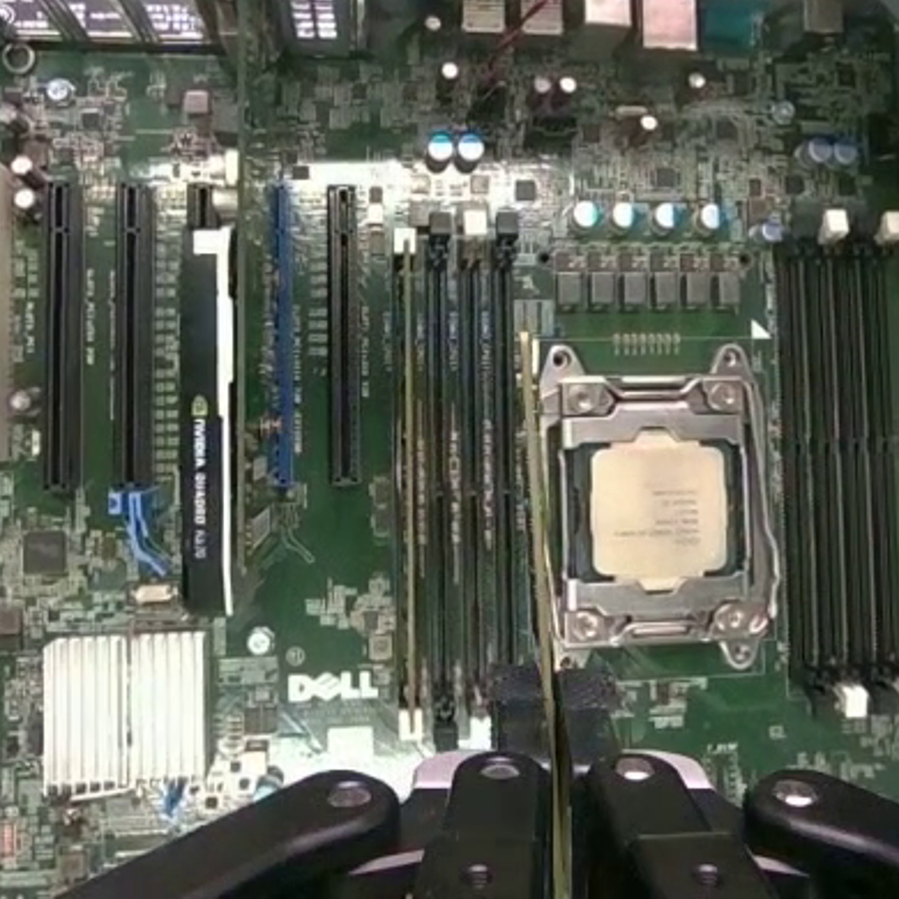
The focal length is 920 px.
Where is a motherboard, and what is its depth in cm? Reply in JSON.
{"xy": [340, 393], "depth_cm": 27.4}
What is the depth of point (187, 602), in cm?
20.5
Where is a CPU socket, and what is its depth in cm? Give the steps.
Location: (667, 547)
Opposite edges: (650, 376), (671, 643)
Size in the image = sqrt((671 - 650)^2 + (643 - 376)^2) = 268 px
Actual size: about 8.3 cm
Depth = focal length * actual size / size in the image = 920 * 8.3 / 268 = 28.5 cm
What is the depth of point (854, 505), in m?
0.294
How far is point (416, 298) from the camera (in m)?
0.279
